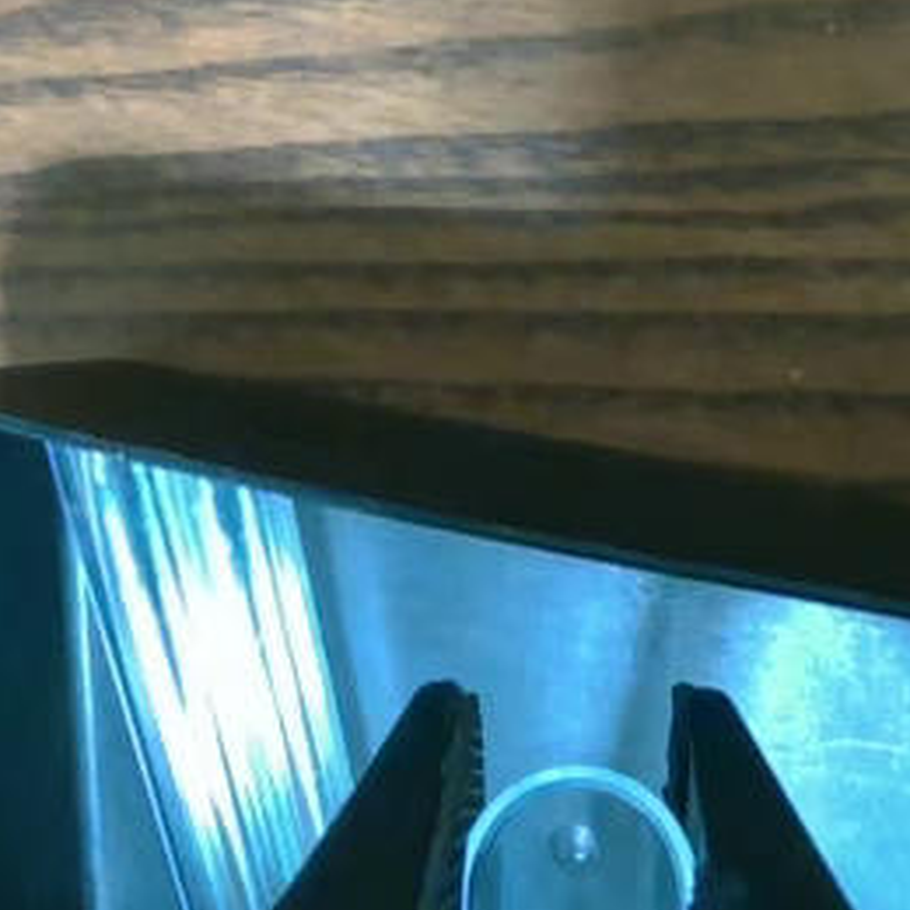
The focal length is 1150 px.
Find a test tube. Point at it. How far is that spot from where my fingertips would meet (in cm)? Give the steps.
Where the fingertips would meet: at (579, 754), depth: about 9.9 cm
Test tube: at (579, 890), depth: about 7.6 cm
Ahead = object depth - fingertip depth = 7.6 - 9.9 = -2.3 cm
Right of the fingertips: about 0.0 cm
Down from the fingertips: about 0.2 cm
Total distance = sqrt(ahead^2 + right^2 + down^2) = sqrt((-2.3)^2 + 0.0^2 + 0.2^2) = 2.3 cm
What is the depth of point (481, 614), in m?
0.156
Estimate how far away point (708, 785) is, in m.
0.077
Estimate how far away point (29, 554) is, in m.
0.166
